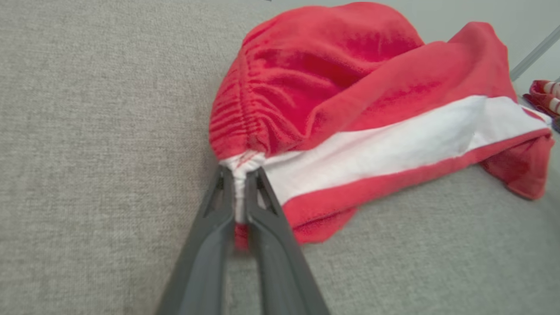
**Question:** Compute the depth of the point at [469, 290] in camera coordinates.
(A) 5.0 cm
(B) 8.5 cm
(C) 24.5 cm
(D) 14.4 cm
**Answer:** (D)

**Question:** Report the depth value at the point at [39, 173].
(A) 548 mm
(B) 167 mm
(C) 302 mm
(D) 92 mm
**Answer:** (D)

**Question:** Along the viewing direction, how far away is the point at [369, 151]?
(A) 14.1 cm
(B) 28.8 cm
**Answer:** (A)

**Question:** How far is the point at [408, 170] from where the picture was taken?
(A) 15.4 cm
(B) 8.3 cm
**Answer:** (A)

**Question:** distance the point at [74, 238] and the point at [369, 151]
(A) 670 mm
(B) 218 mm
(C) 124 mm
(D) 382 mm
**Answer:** (C)

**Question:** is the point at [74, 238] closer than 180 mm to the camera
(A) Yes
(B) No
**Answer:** (A)

